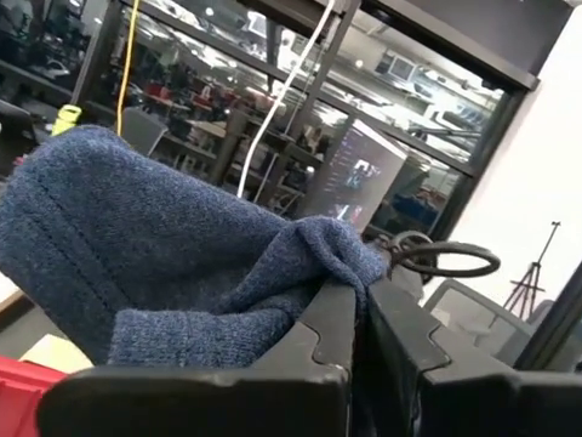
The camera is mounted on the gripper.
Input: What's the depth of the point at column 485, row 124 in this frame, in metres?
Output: 3.338 metres
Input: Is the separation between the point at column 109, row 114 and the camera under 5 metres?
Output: Yes
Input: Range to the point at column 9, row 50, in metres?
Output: 2.891 metres
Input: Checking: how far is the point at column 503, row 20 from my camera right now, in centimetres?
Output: 304.4 centimetres
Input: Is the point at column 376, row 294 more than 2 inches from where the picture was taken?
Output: Yes
